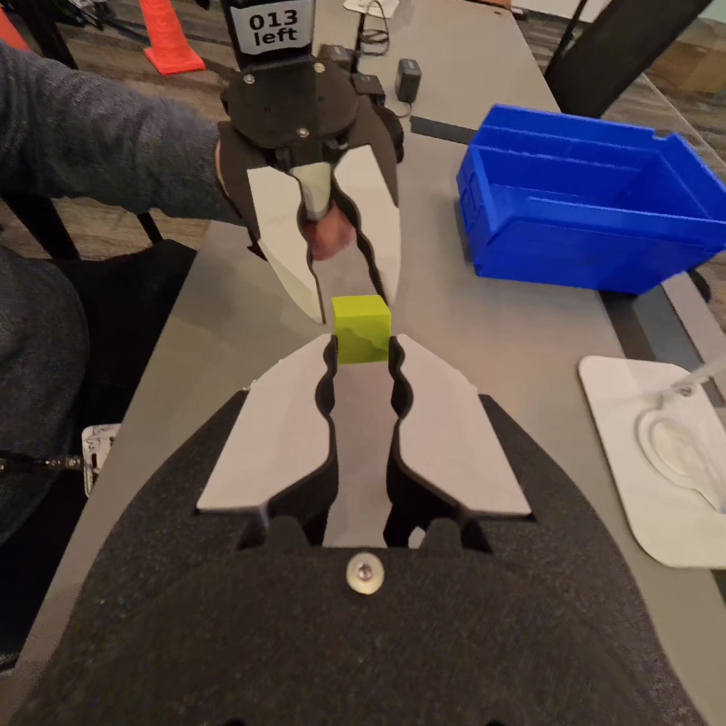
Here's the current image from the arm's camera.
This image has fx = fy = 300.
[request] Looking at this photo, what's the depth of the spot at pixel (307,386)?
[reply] 0.094 metres
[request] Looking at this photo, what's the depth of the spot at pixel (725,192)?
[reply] 0.379 metres
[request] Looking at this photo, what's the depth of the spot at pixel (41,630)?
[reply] 0.216 metres
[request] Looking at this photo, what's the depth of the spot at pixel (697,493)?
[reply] 0.323 metres
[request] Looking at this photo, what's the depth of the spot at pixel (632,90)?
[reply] 2.921 metres
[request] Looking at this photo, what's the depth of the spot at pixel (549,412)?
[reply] 0.351 metres
